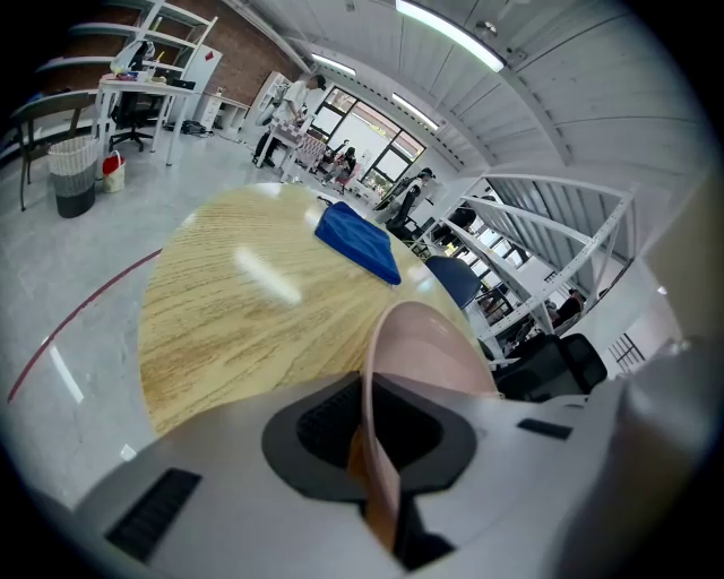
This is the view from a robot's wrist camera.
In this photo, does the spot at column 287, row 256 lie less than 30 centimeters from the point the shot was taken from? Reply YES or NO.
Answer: YES
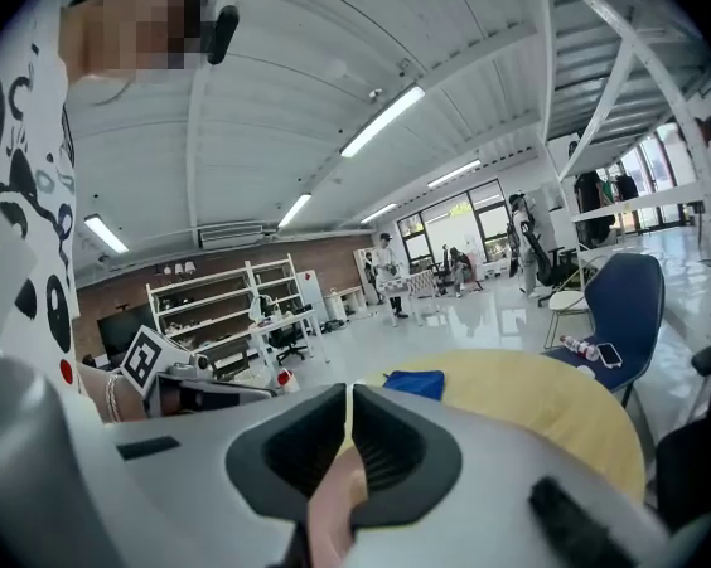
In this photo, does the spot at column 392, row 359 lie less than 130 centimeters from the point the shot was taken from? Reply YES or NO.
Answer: NO
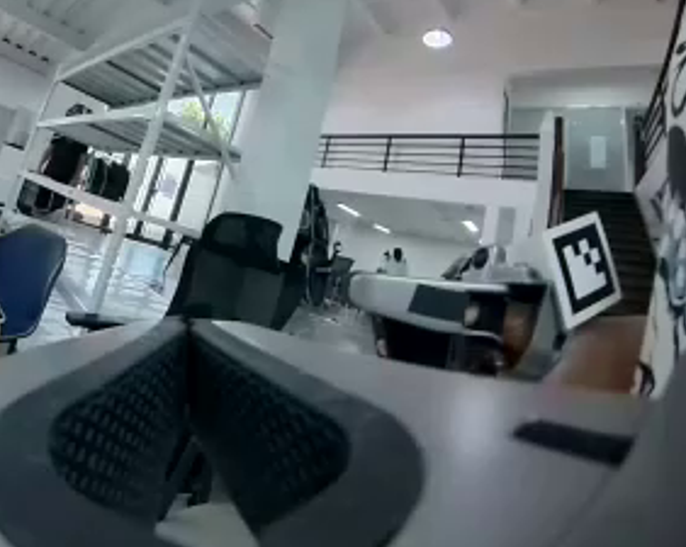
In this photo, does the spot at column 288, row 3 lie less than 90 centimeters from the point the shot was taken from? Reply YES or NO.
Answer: NO
